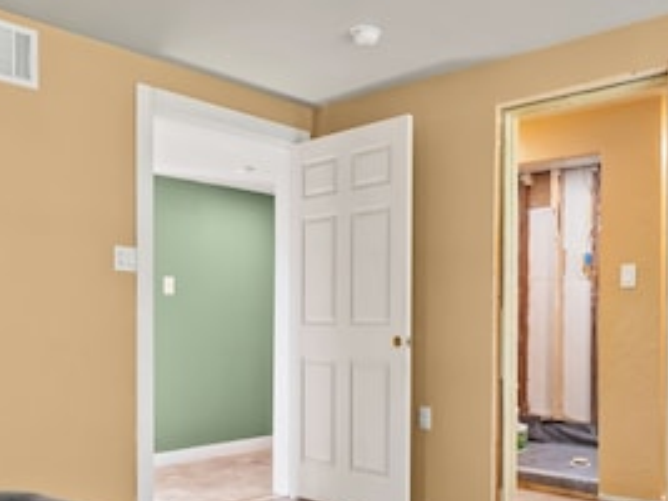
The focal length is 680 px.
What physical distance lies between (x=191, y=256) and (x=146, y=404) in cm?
226

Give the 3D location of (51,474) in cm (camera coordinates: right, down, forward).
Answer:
(-122, 99, 300)

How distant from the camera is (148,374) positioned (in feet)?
11.0

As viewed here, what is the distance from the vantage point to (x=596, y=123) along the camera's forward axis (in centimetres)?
406

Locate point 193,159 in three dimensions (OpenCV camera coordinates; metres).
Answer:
(-0.94, -0.59, 4.90)

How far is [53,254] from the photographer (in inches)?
123

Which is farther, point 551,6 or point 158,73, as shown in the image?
point 158,73

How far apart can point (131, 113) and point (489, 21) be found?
5.61 ft

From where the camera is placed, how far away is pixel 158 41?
332 cm

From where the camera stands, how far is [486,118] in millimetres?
3447

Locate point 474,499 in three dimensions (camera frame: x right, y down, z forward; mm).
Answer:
(716, 1269, 3286)

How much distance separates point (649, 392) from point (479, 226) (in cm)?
139

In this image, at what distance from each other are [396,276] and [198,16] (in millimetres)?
1481

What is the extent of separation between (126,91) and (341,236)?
4.20 feet

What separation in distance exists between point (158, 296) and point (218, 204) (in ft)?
3.05

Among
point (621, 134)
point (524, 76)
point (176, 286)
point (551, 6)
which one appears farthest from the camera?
point (176, 286)

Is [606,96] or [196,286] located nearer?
[606,96]

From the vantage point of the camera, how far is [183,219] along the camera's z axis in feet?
17.9

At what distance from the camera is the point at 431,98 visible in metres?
3.69

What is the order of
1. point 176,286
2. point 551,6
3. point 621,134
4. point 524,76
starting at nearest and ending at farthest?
point 551,6 < point 524,76 < point 621,134 < point 176,286

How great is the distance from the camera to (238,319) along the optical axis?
5.73 metres

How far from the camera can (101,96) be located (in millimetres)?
3346
